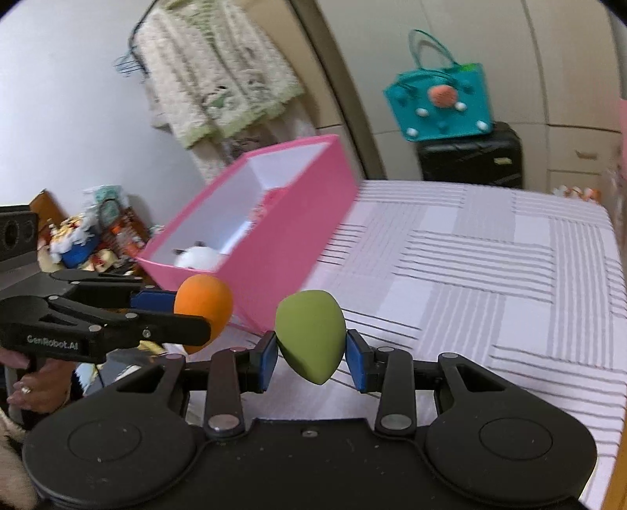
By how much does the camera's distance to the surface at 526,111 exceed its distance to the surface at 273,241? About 36.0 centimetres further away.
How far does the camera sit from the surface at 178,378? About 8.6 centimetres from the camera.
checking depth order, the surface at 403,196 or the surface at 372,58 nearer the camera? That's the surface at 403,196.
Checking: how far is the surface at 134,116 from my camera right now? Maybe 113.0 centimetres.
